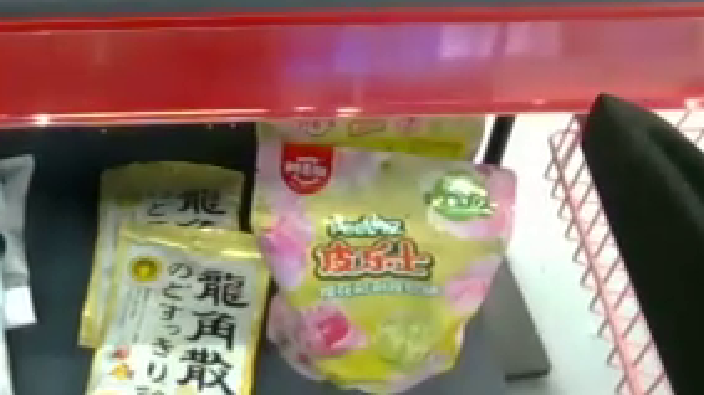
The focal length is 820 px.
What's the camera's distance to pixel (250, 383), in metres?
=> 0.639
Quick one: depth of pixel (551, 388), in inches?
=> 50.2
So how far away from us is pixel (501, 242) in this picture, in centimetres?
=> 57.1
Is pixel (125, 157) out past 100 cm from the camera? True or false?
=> False.
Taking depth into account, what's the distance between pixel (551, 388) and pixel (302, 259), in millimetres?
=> 794
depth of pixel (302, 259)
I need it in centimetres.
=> 58.6
